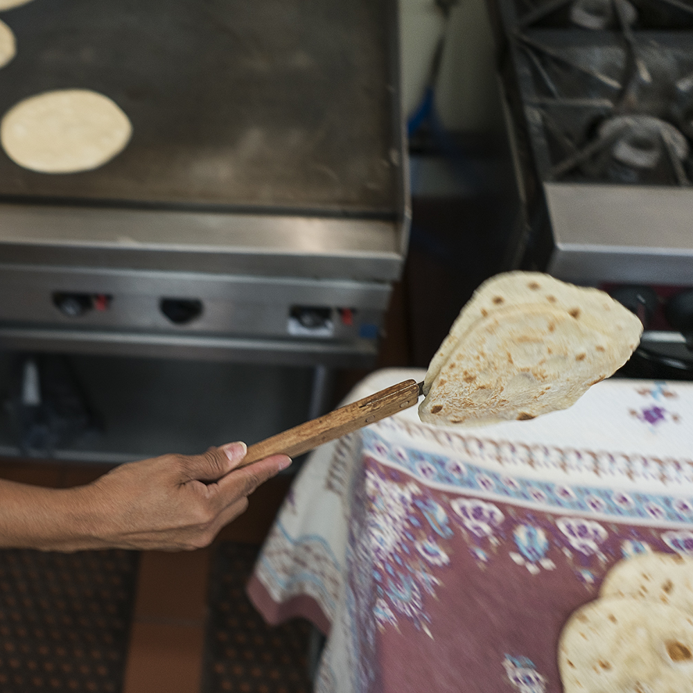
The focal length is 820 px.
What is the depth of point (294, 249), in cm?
82.6
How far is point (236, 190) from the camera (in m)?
0.872
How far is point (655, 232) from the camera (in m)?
0.745
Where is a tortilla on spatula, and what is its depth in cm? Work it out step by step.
Location: (526, 351)
Opposite edges: (418, 407), (626, 310)
Size in pixels = √((626 − 418)² + (407 − 310)²) = 230 px
Physical size ≈ 16.5 cm
Depth = focal length × physical size / size in pixels = 820 × 16.5 / 230 = 58.8 cm
